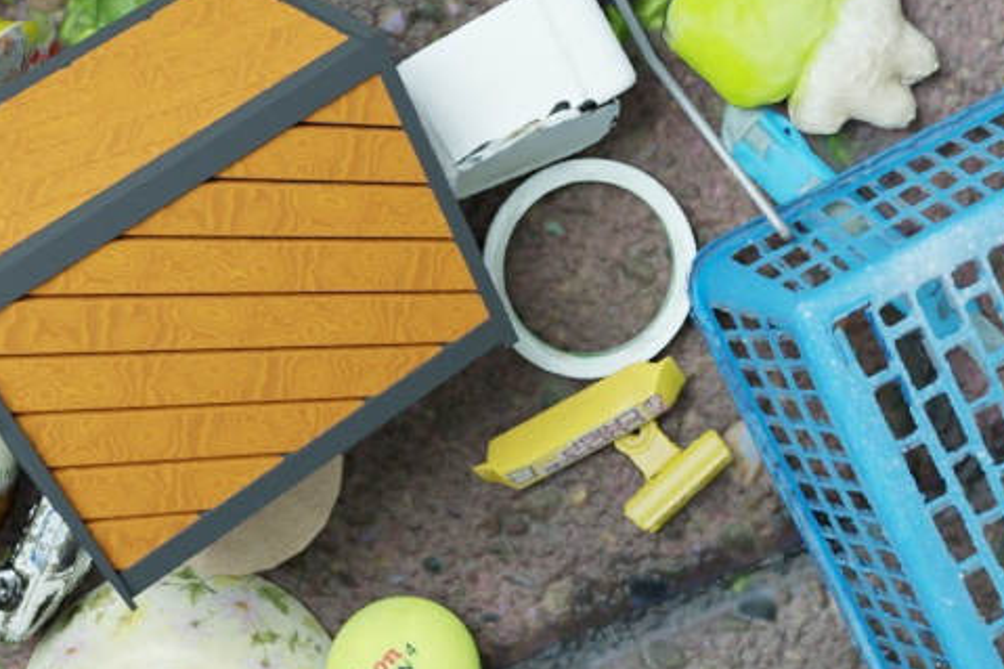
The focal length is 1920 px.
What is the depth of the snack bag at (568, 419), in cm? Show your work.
Edges: (484, 478), (680, 369)
Physical size ~ 9.7 cm
Size in pixels = sqrt((680 - 484)**2 + (478 - 369)**2) = 224 px
Distance from the camera = focal length * physical size / size in pixels = 1920 * 9.7 / 224 = 83.1 cm
